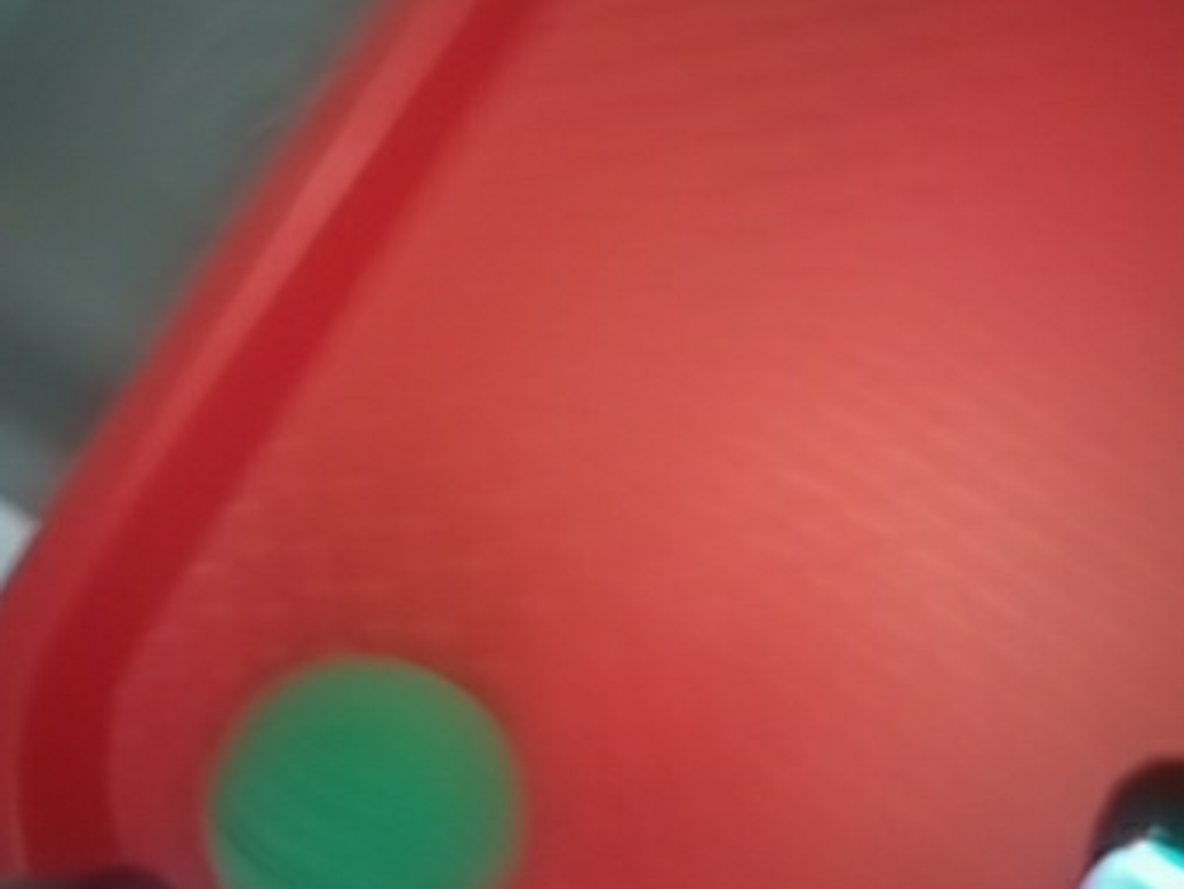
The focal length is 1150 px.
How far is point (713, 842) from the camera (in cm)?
17.9
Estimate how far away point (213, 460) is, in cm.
17.5
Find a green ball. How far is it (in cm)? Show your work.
Pixel: (366, 779)
Edges: (210, 814), (515, 814)
Apparent size = 515 - 210 = 305 px
Physical size ≈ 4.8 cm
Distance = focal length * physical size / apparent size = 1150 * 4.8 / 305 = 18.1 cm
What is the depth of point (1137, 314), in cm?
19.0
